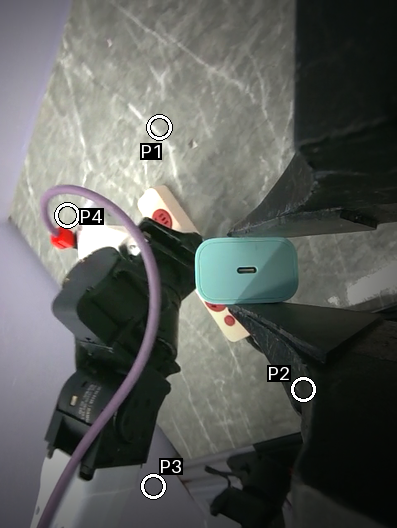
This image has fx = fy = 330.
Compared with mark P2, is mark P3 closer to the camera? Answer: Nope.
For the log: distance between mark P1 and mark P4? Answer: ~29.6 cm.
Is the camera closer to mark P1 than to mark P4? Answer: Yep.
